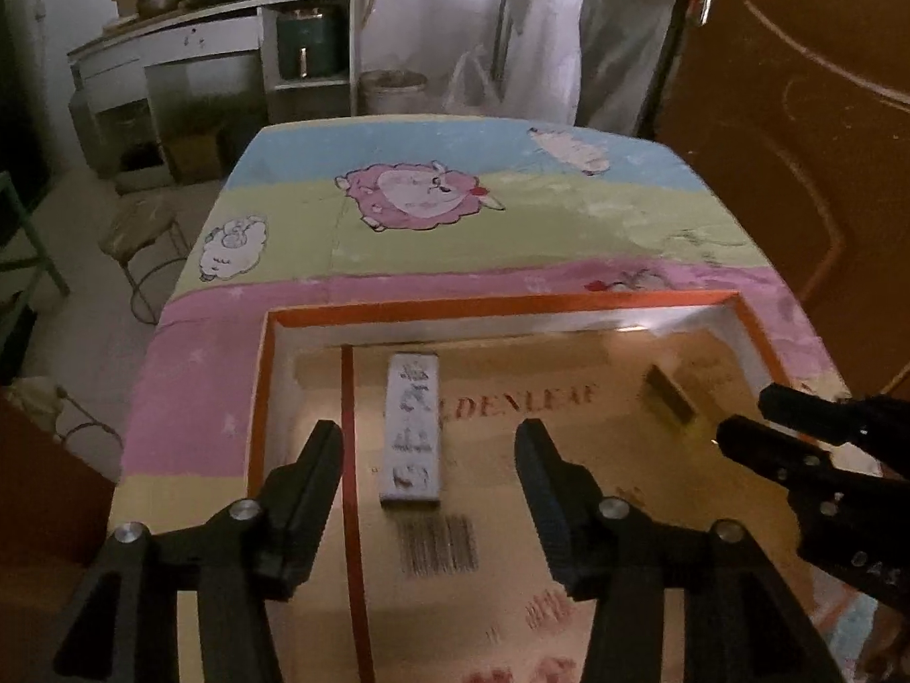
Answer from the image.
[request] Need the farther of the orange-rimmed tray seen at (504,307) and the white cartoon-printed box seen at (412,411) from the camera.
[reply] The orange-rimmed tray.
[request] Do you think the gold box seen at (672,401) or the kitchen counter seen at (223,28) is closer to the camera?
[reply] The gold box.
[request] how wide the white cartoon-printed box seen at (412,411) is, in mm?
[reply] ~25 mm.
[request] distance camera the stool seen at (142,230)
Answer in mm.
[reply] ~888 mm.
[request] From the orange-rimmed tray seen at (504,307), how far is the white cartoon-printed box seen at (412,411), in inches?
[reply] ~2.9 in.
